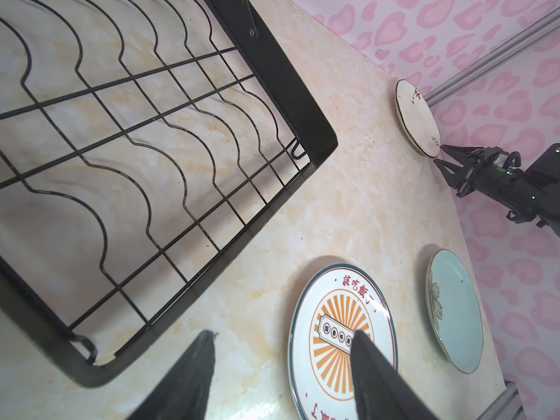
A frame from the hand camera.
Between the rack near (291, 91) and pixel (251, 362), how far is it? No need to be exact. Approximately 273 mm
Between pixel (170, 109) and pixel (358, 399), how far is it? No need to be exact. Approximately 248 mm
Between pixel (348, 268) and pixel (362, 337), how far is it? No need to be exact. Approximately 231 mm
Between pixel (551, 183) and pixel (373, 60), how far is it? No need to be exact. Approximately 439 mm
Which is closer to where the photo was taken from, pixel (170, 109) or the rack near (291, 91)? Pixel (170, 109)
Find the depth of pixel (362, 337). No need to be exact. Approximately 86 mm
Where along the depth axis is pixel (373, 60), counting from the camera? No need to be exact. Approximately 603 mm
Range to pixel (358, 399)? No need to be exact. Approximately 84 mm
